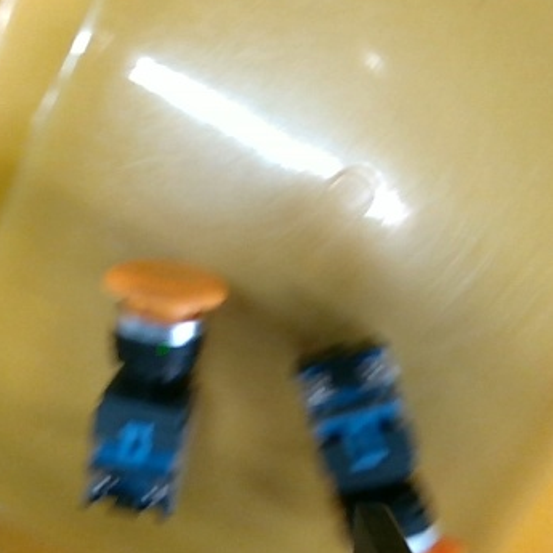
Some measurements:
Question: i need the depth for the yellow-orange button @ [162, 290]
A) 10 cm B) 19 cm
Answer: B) 19 cm

Question: wrist cam says up or down from the tool axis for the yellow tray @ [433, 129]?
A) down B) up
Answer: B) up

Question: In the wrist camera, up or down from the end effector centerline, how far is the yellow-orange button @ [162, 290]?
A) up: 6 cm B) down: 6 cm
Answer: A) up: 6 cm

Question: Work out how far the yellow tray @ [433, 129] is from the camera's viewpoint.
A) 29 cm B) 20 cm
Answer: B) 20 cm

